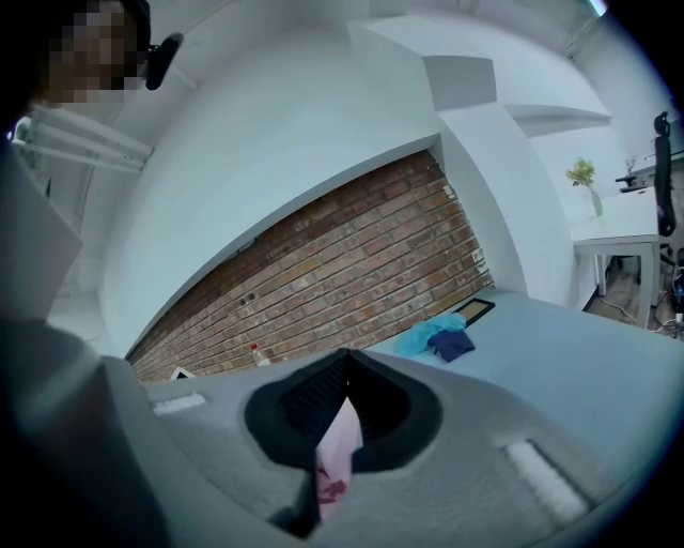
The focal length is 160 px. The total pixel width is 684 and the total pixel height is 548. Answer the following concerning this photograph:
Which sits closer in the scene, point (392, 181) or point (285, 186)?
point (285, 186)

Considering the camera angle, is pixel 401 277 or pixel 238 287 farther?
pixel 238 287

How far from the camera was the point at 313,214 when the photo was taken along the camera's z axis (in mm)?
672

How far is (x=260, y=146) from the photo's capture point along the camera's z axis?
543 mm

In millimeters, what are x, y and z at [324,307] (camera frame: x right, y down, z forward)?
(-92, 167, 688)

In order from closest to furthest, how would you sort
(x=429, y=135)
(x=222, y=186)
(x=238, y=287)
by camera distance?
(x=429, y=135)
(x=222, y=186)
(x=238, y=287)

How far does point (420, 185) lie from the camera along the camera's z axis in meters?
0.613

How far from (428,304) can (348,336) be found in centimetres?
37.0

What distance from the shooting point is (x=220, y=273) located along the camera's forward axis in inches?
29.35

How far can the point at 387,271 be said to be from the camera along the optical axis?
25.60 inches

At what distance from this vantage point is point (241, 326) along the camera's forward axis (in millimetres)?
747

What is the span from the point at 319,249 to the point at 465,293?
672 mm

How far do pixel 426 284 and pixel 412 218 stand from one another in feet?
0.916

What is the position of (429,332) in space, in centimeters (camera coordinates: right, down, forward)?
(27.1, 20.4, 47.1)

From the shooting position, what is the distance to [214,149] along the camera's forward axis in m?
0.573

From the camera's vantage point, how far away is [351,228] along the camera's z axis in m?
0.658

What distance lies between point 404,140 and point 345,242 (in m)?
0.457

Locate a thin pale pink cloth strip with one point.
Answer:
(336, 455)
